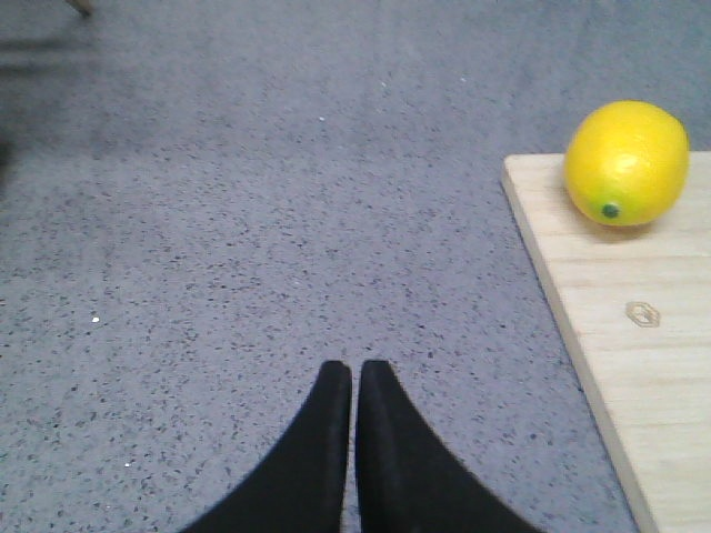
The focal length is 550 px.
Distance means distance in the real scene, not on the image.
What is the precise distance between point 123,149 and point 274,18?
0.767ft

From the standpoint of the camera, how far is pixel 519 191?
359 millimetres

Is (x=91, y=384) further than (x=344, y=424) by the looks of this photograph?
Yes

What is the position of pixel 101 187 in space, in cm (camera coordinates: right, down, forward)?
(-17.5, -3.9, 38.0)

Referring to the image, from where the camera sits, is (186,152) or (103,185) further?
(186,152)

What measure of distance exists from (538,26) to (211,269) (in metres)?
0.42

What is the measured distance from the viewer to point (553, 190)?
1.179 feet

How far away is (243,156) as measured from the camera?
1.336 feet

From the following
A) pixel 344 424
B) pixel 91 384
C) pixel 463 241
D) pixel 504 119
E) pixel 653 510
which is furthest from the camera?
pixel 504 119

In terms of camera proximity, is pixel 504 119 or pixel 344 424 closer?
pixel 344 424

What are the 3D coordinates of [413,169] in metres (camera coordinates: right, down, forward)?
(0.042, -0.055, 0.400)

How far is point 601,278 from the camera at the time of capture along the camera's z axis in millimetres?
310

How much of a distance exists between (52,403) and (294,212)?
0.17 meters

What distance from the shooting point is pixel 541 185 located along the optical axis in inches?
14.29

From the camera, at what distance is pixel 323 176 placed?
0.39m

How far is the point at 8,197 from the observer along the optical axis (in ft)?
1.22

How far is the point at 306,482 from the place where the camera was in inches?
2.68

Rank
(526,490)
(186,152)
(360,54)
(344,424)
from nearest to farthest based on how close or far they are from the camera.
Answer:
1. (344,424)
2. (526,490)
3. (186,152)
4. (360,54)

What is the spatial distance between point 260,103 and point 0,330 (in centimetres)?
25.1

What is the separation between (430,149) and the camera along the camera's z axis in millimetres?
417

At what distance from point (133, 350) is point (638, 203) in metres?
0.28

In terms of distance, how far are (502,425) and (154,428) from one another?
16.7cm

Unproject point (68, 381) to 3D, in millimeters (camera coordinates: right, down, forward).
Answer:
(-145, 69, 279)
